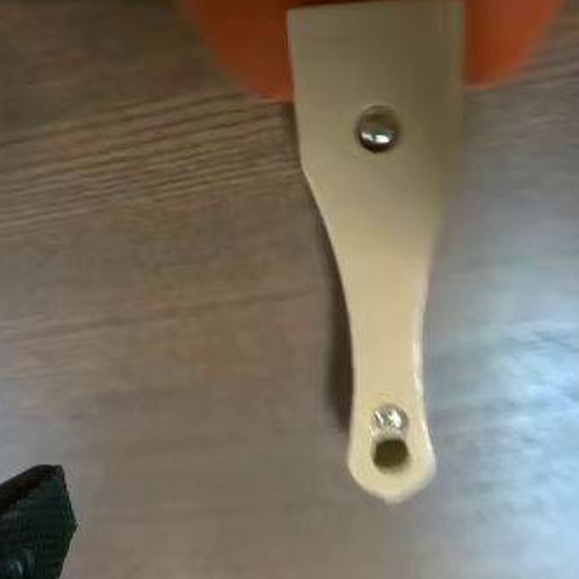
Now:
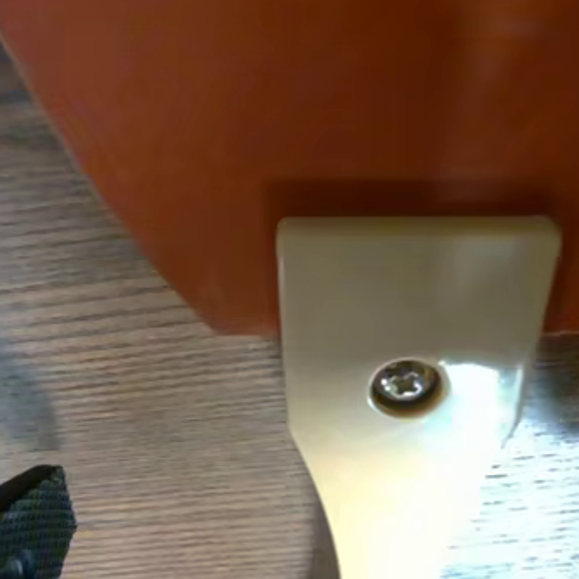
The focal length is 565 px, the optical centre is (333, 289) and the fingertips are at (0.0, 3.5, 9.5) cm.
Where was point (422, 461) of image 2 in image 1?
[394, 189]
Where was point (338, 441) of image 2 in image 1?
[336, 175]
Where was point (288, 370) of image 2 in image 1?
[299, 117]
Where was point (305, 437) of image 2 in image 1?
[313, 172]
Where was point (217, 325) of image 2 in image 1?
[253, 88]
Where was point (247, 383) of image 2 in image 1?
[277, 174]
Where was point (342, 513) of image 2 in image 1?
[346, 236]
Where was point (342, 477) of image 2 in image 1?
[342, 202]
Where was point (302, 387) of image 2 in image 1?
[309, 132]
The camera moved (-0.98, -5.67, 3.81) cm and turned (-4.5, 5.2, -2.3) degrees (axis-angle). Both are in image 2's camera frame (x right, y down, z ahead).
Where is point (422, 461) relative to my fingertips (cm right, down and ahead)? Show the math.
Same point in image 1: (394, 189)
Lens distortion: small
With the camera's turn undone = (394, 189) rotated by (4.5, -5.2, 2.3) degrees = (348, 145)
Shift in y = 145 - 461 = -316 px
Pixels from centre = 145 - 289 = -144 px
Depth = (focal length × move down - pixels from centre × move ahead) / shift = (565 × (-5.67) - (-144) × 3.81) / (-316) = (-3203.55 - (-548.64)) / (-316) = -2654.91 / (-316) = 8.4 cm
Right of the camera = (x - centre x) × depth / focal length = (422 - 333) × 8.4 / 565 = 1.3 cm
Down from the camera = (y - centre y) × depth / focal length = (461 - 289) × 8.4 / 565 = 2.6 cm
From the fingertips = (right, down, depth) - fingertips = (1.3, 2.6, 8.4) - (0.0, 3.5, 9.5) = (1.3, -0.9, -1.1) cm
Would closing now pinch that exact spot? maybe
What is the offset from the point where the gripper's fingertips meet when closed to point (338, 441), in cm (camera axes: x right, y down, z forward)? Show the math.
Same point in image 1: (336, 175)
Lens distortion: small
With the camera's turn undone = (336, 175) rotated by (4.5, -5.2, 2.3) degrees = (290, 127)
Shift in y = 127 - 441 = -314 px
Pixels from centre = 127 - 289 = -162 px
Depth = (focal length × move down - pixels from centre × move ahead) / shift = (565 × (-5.67) - (-162) × 3.81) / (-314) = (-3203.55 - (-617.22)) / (-314) = -2586.33 / (-314) = 8.2 cm
Right of the camera = (x - centre x) × depth / focal length = (338 - 333) × 8.2 / 565 = 0.1 cm
Down from the camera = (y - centre y) × depth / focal length = (441 - 289) × 8.2 / 565 = 2.2 cm
From the fingertips = (right, down, depth) - fingertips = (0.1, 2.2, 8.2) - (0.0, 3.5, 9.5) = (0.1, -1.3, -1.3) cm
Would closing now pinch that exact spot? maybe
